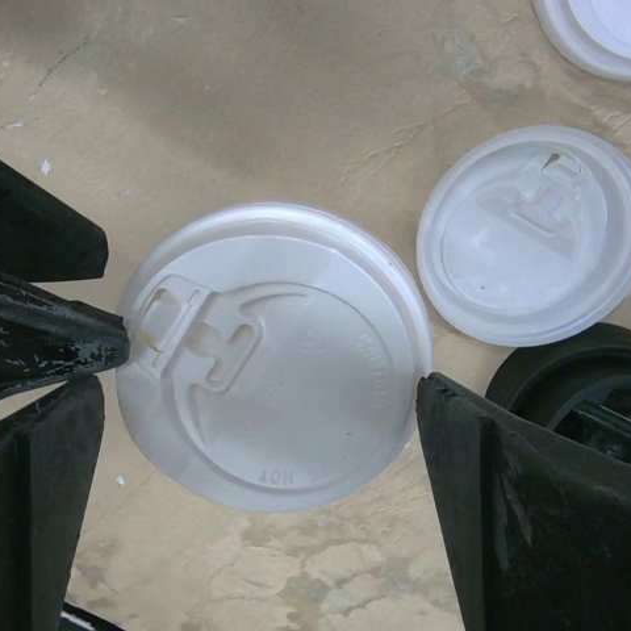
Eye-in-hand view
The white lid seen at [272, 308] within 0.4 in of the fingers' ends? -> no
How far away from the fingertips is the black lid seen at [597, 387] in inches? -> ~6.1 in
